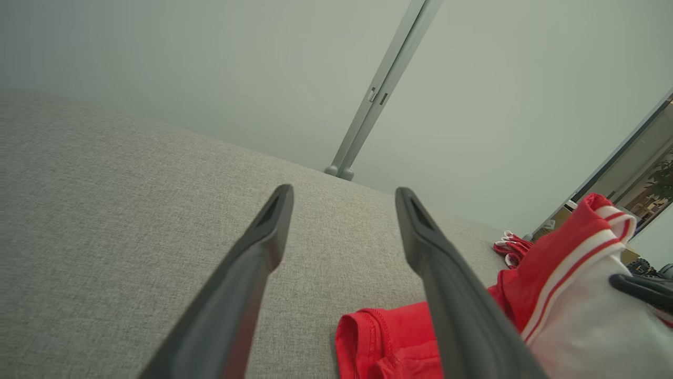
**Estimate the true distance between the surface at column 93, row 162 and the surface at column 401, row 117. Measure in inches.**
27.0 in

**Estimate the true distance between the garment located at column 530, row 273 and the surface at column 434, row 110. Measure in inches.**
24.6 in

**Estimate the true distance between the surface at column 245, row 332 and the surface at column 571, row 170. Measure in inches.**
50.5 in

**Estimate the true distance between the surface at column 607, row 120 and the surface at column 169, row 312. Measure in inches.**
51.1 in

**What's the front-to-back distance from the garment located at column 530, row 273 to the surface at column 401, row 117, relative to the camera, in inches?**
21.1 in

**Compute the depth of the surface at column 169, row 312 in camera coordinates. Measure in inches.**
6.6 in

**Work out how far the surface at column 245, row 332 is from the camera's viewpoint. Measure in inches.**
2.4 in

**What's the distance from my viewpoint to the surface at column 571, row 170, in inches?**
37.6 in

